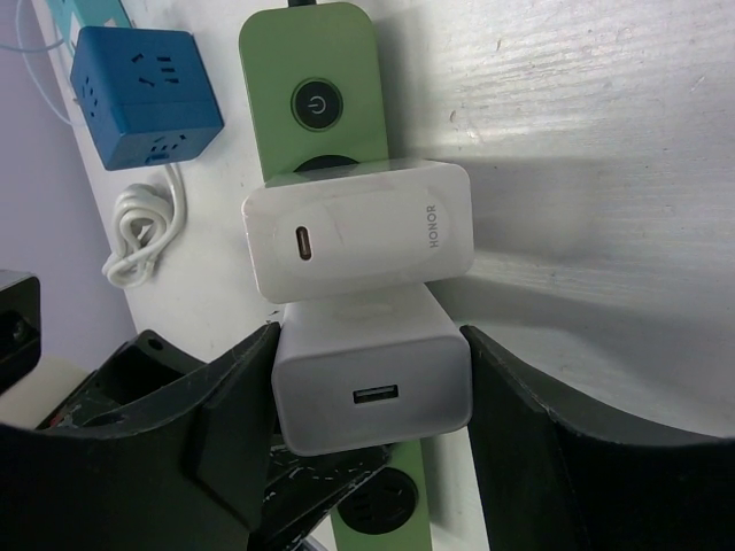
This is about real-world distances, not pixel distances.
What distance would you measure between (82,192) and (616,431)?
0.656 m

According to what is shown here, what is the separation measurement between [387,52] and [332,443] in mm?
138

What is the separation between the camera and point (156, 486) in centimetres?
6.5

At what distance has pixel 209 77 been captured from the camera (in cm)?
26.4

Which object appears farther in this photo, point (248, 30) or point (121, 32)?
point (121, 32)

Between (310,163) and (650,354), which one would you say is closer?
(650,354)

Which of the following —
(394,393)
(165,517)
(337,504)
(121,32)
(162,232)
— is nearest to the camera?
(165,517)

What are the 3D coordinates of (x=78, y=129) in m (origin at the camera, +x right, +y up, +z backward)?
(-0.333, 0.171, -0.498)

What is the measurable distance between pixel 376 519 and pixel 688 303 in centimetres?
15.3

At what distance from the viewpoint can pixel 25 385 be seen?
0.579 feet

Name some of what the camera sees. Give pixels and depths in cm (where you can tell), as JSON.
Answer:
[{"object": "HONOR charger", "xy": [360, 245], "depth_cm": 10.8}, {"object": "power button", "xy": [315, 105], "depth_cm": 15.4}, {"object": "blue cube socket", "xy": [145, 98], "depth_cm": 24.2}, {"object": "white cable", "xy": [138, 235]}, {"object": "white plug", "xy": [379, 343], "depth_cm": 11.3}]

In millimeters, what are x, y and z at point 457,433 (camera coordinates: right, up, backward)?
(36, -68, -203)

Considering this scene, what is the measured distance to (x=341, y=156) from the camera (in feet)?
0.523

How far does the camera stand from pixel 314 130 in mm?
157

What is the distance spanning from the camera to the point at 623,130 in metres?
0.120

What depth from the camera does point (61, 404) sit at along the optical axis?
17.7 centimetres

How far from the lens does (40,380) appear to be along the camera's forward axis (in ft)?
0.599

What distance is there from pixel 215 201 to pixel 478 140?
21.4 centimetres
